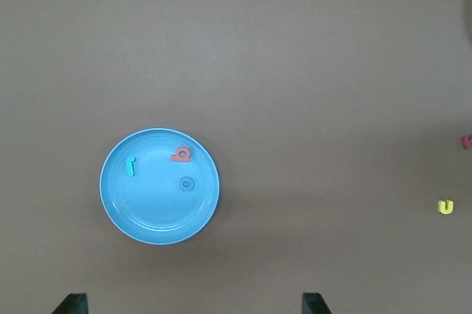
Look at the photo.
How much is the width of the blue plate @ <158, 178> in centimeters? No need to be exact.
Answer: 20
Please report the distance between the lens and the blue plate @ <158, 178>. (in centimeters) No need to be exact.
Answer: 62
